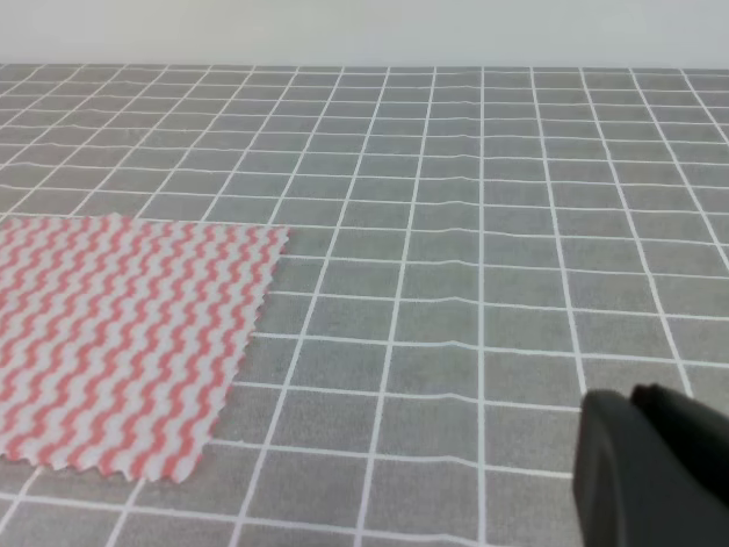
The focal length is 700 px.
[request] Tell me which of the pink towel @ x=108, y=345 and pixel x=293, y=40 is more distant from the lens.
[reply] pixel x=293, y=40
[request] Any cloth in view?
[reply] yes
